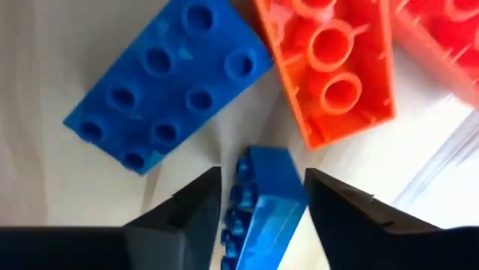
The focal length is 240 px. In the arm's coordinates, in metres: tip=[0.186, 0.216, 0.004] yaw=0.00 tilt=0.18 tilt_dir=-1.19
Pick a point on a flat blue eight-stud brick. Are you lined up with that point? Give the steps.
Flat blue eight-stud brick: pixel (168, 82)
Spot straight below the gripper: (264, 177)
Offset right in the picture ≈ -0.032 m
Offset up in the picture ≈ 0.050 m
Picture right, in the arm's axes = (cos(yaw), sin(yaw)) = (cos(0.00), sin(0.00)) = (1.000, 0.000)
Picture up, in the arm's axes = (-sin(yaw), cos(yaw)) = (0.000, 1.000)
Move = offset right × picture right + offset up × picture up = -0.032 × (1.000, 0.000) + 0.050 × (0.000, 1.000) = (-0.032, 0.050) m
Target = tip + move = (0.186, 0.216) + (-0.032, 0.050) = (0.154, 0.266) m
Distance to move = √((-0.032)² + 0.050²) = 0.059 m
Lined up (within 0.02 m)? 0.059 ≥ 0.02, so no
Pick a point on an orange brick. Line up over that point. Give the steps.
Orange brick: pixel (328, 67)
Spot straight below the gripper: (264, 177)
Offset right in the picture ≈ 0.013 m
Offset up in the picture ≈ 0.053 m
Picture right, in the arm's axes = (cos(yaw), sin(yaw)) = (cos(0.00), sin(0.00)) = (1.000, 0.000)
Picture up, in the arm's axes = (-sin(yaw), cos(yaw)) = (0.000, 1.000)
Move = offset right × picture right + offset up × picture up = 0.013 × (1.000, 0.000) + 0.053 × (0.000, 1.000) = (0.013, 0.053) m
Target = tip + move = (0.186, 0.216) + (0.013, 0.053) = (0.199, 0.269) m
Distance to move = √(0.013² + 0.053²) = 0.055 m
Already lined up (within 0.02 m)? 0.055 ≥ 0.02, so no
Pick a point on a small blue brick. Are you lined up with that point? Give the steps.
Small blue brick: pixel (261, 202)
Spot straight below the gripper: (264, 177)
Offset right in the picture ≈ -0.006 m
Offset up in the picture ≈ 0.010 m, ignoring height (the point only appears below the landing spot because of the viewpoint)
Picture right, in the arm's axes = (cos(yaw), sin(yaw)) = (cos(0.00), sin(0.00)) = (1.000, 0.000)
Picture up, in the arm's axes = (-sin(yaw), cos(yaw)) = (0.000, 1.000)
Move = offset right × picture right + offset up × picture up = -0.006 × (1.000, 0.000) + 0.010 × (0.000, 1.000) = (-0.006, 0.010) m
Target = tip + move = (0.186, 0.216) + (-0.006, 0.010) = (0.180, 0.226) m
Distance to move = √((-0.006)² + 0.010²) = 0.012 m
Lined up (within 0.02 m)? 0.012 < 0.02, so yes
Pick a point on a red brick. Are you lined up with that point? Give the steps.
Red brick: pixel (441, 37)
Spot straight below the gripper: (264, 177)
Offset right in the picture ≈ 0.046 m
Offset up in the picture ≈ 0.060 m
Picture right, in the arm's axes = (cos(yaw), sin(yaw)) = (cos(0.00), sin(0.00)) = (1.000, 0.000)
Picture up, in the arm's axes = (-sin(yaw), cos(yaw)) = (0.000, 1.000)
Move = offset right × picture right + offset up × picture up = 0.046 × (1.000, 0.000) + 0.060 × (0.000, 1.000) = (0.046, 0.060) m
Target = tip + move = (0.186, 0.216) + (0.046, 0.060) = (0.232, 0.276) m
Distance to move = √(0.046² + 0.060²) = 0.076 m
Lined up (within 0.02 m)? 0.076 ≥ 0.02, so no
